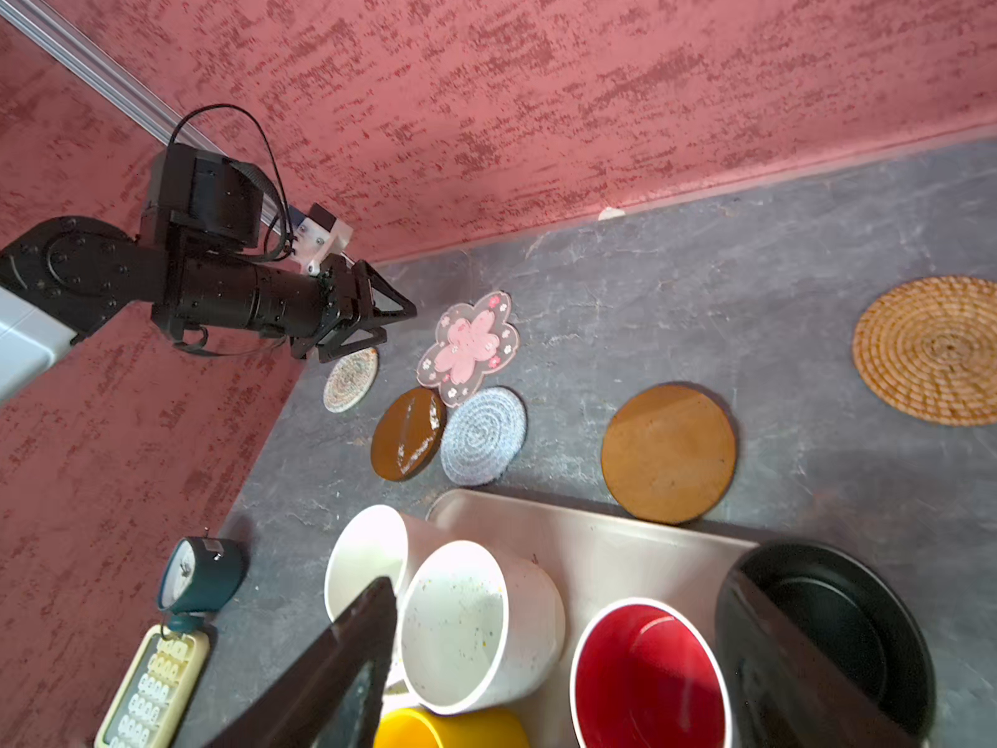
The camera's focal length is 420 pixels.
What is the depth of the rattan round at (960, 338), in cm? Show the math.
Actual size ≈ 10.6 cm
Opposite edges: (960, 276), (960, 426)
Apparent size = 426 - 276 = 150 px
Distance from the camera = focal length * actual size / apparent size = 420 * 10.6 / 150 = 29.7 cm
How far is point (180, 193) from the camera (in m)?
0.319
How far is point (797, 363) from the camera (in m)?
0.335
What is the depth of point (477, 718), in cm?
27.0
